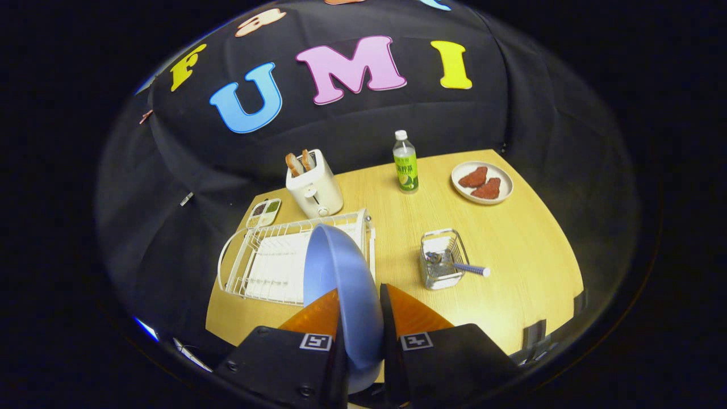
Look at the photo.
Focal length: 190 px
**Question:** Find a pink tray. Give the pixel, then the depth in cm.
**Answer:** not visible

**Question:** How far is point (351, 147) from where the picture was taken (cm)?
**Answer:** 73 centimetres

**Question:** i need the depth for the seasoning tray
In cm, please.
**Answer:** 67 centimetres

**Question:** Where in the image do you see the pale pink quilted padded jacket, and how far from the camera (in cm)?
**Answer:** not found

